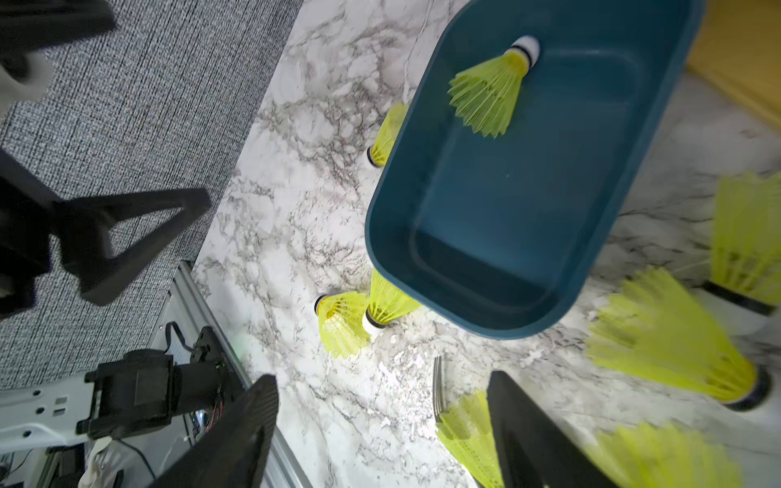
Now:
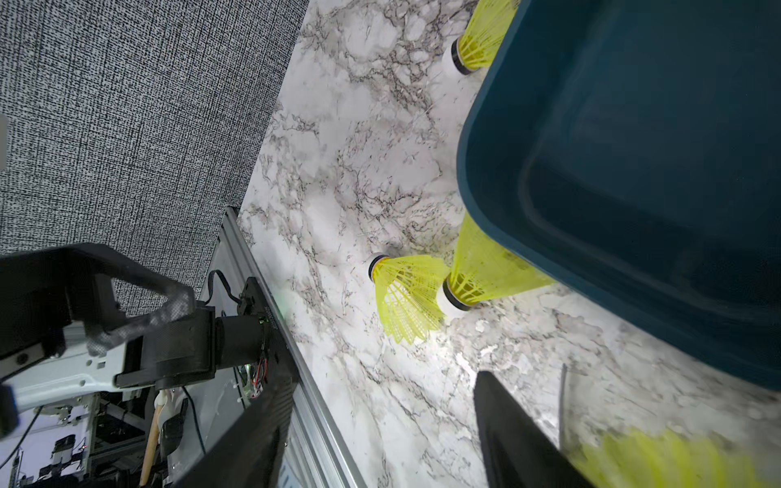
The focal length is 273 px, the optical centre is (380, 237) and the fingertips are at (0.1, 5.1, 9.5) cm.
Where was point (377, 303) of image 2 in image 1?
[320, 332]
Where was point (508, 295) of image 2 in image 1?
[405, 314]
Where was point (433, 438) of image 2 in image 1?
[365, 432]
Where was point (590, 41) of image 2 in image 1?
[442, 157]
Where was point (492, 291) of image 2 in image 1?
[392, 312]
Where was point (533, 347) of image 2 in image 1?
[423, 348]
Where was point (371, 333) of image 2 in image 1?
[318, 359]
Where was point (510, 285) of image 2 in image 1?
[401, 307]
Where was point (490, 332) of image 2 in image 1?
[399, 342]
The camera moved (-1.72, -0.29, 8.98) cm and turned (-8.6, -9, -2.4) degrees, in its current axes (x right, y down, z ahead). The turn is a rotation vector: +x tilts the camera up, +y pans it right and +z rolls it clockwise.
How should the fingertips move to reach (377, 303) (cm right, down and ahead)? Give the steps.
Match in image 1: (320, 332)
Lens distortion: small, but non-square pixels can throw off triangulation
Estimated depth: about 22.0 cm
Right of the camera: about -0.2 cm
Down from the camera: about 5.0 cm
Offset = (right, down, depth) - fingertips = (-0.2, 5.0, 22.0) - (0.1, 5.1, 9.5) = (-0.3, -0.1, 12.5) cm
Between the fingers? no
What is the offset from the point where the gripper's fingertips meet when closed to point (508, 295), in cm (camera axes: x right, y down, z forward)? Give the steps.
Match in image 1: (405, 314)
Lens distortion: small
Without the rotation = (405, 314) rotated by (8.6, 9, 2.4) degrees = (445, 274)
Parallax in x = 445 - 508 = -63 px
Pixels from centre = 445 - 380 = 65 px
Depth = (focal length * move right - pixels from centre * move ahead) / parallax = (273 * (-1.72) - 65 * 8.98) / (-63) = (-469.56 - 583.7) / (-63) = -1053.26 / (-63) = 16.7 cm
Right of the camera: about 7.8 cm
Down from the camera: about 3.3 cm
Offset = (right, down, depth) - fingertips = (7.8, 3.3, 16.7) - (0.1, 5.1, 9.5) = (7.7, -1.8, 7.2) cm
Between the fingers? no
